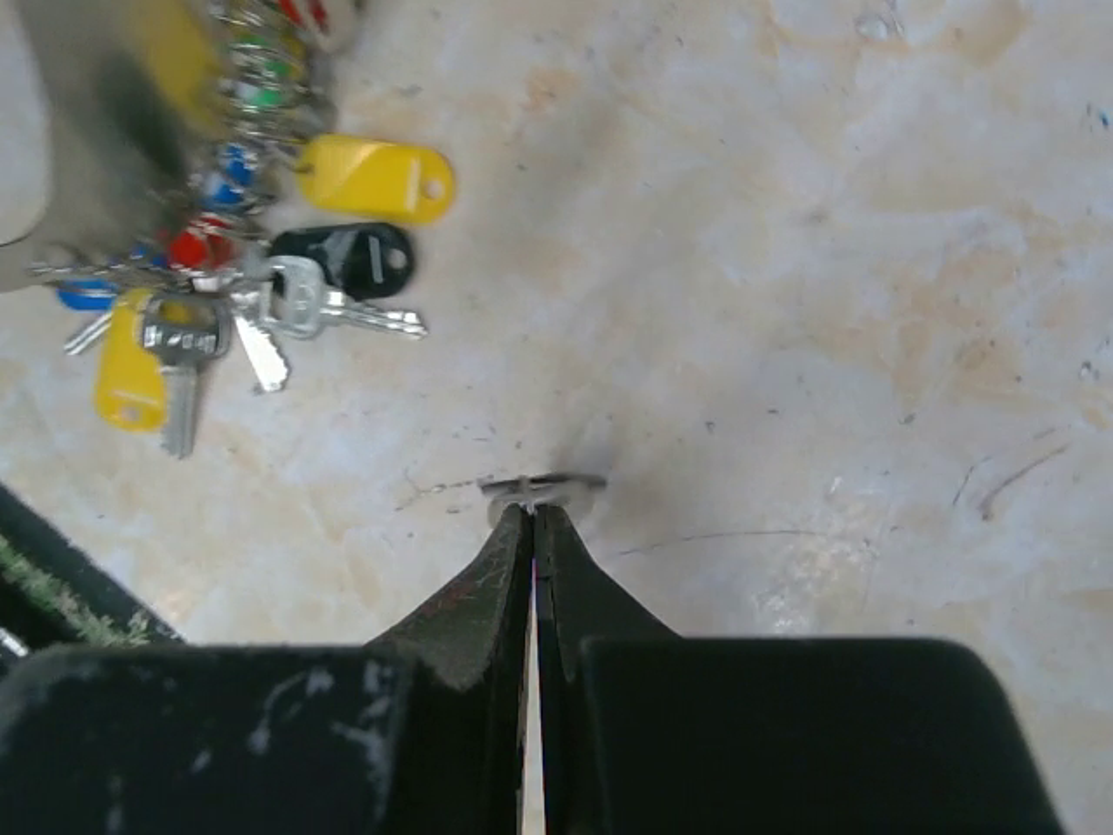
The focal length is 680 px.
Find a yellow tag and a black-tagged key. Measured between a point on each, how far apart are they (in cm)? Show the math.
Yellow tag: at (350, 174), depth ≈ 19.9 cm
Black-tagged key: at (366, 260), depth ≈ 20.1 cm
Offset in the image plane ≈ 2.5 cm
Depth offset = 20.1 − 19.9 = 0.2 cm
Total distance = √(offset in the image plane² + depth offset²) = √(2.5² + 0.2²) = 2.5 cm
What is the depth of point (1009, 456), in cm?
17.2
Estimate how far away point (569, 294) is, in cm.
19.3
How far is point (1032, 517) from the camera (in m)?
0.171
